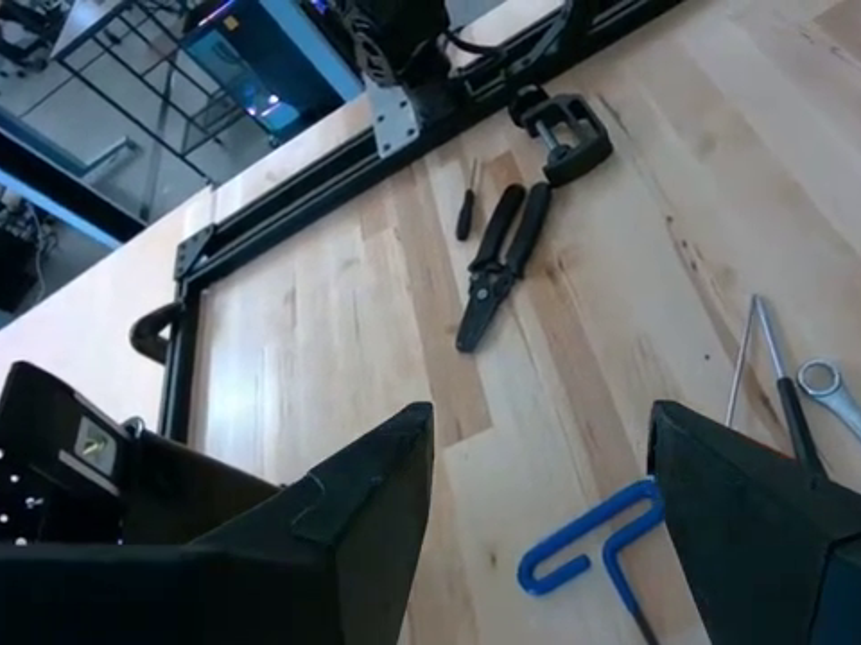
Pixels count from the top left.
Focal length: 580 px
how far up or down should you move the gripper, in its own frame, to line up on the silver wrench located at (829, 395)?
It's 91 mm down in the gripper's frame.
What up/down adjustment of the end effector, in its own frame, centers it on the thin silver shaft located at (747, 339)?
You'd move 76 mm down.
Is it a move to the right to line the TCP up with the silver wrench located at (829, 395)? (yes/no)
Yes.
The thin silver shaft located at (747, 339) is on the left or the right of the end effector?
Right!
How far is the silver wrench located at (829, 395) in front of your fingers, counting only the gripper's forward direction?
Estimated 196 mm.
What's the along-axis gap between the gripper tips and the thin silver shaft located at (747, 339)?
About 244 mm, forward only.
